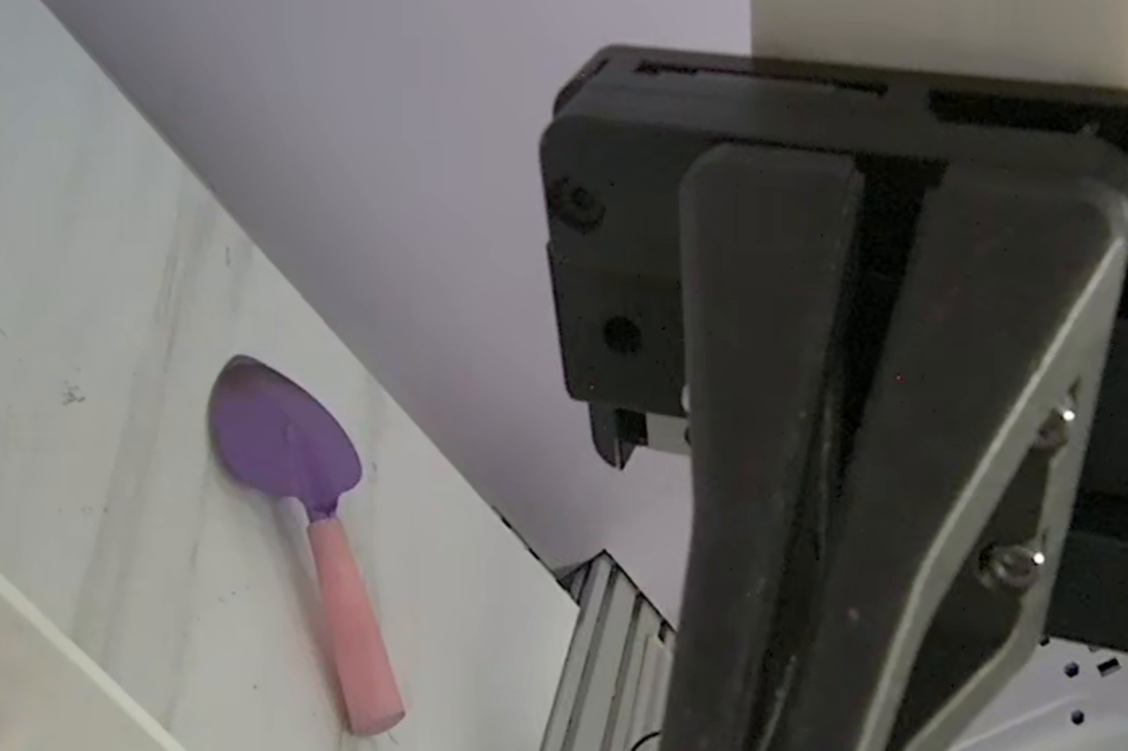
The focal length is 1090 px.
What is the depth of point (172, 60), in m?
0.681
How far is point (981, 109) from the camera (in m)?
0.136
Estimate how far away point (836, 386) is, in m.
0.120
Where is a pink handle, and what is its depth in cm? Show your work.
Location: (348, 614)
Opposite edges: (331, 518), (379, 732)
Size in pixels = √((379 − 331)² + (732 − 518)²) = 219 px
Physical size ≈ 10.4 cm
Depth = focal length × physical size / size in pixels = 1090 × 10.4 / 219 = 51.8 cm
